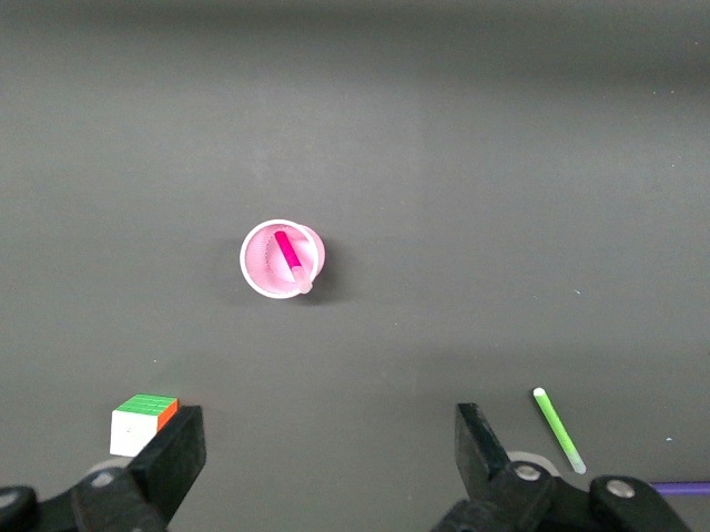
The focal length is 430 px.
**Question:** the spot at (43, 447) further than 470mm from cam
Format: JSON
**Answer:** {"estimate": true}

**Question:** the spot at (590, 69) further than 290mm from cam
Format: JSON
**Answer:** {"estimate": true}

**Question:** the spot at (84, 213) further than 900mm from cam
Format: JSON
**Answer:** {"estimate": false}

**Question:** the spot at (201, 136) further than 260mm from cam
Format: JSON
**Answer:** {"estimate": true}

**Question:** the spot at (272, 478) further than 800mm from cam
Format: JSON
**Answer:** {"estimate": false}

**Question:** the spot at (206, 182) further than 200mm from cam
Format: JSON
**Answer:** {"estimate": true}

